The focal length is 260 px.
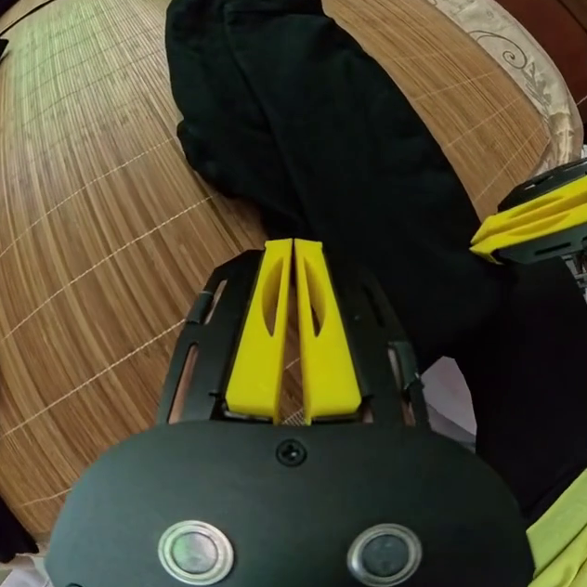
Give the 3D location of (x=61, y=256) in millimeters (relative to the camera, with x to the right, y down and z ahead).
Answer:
(-189, -21, 163)

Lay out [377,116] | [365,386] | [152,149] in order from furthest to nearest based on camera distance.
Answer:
[377,116] → [152,149] → [365,386]

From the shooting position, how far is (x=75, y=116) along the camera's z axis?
167mm

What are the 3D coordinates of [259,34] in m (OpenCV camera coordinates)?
(-0.037, -0.276, 0.193)

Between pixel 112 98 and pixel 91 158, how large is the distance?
0.075 metres

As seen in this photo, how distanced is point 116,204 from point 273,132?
143 mm

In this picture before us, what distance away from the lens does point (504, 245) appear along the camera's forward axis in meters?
0.185

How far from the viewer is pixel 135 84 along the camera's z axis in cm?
18.2

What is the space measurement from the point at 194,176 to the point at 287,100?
10.7 centimetres

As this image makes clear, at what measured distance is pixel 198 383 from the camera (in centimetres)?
6.9

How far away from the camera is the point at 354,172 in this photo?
0.200 metres

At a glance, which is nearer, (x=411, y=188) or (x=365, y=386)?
(x=365, y=386)

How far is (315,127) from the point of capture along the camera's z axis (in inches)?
7.67

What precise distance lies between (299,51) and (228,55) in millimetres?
76

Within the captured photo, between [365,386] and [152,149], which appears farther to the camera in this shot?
[152,149]

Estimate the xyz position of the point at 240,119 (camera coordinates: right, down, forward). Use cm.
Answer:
(-4.4, -14.1, 18.1)

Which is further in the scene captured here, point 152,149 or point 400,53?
point 400,53

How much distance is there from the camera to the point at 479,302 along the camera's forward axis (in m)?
0.212

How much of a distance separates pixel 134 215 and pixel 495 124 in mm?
493

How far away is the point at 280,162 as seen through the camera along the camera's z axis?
0.186 meters

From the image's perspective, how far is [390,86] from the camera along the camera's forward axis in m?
0.225

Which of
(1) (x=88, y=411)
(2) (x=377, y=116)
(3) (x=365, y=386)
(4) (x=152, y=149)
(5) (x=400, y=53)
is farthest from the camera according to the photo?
(5) (x=400, y=53)

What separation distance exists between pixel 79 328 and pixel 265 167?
0.629 ft
